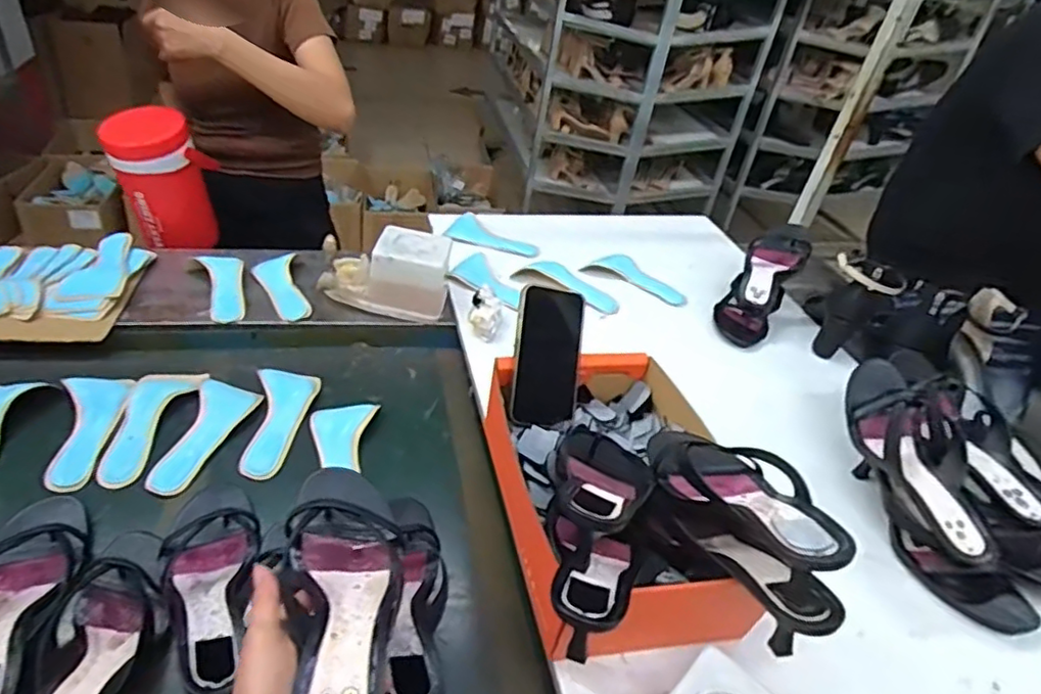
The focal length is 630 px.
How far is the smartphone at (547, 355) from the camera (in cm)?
71.7
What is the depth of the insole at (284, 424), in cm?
78.9
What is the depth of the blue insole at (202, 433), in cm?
76.3
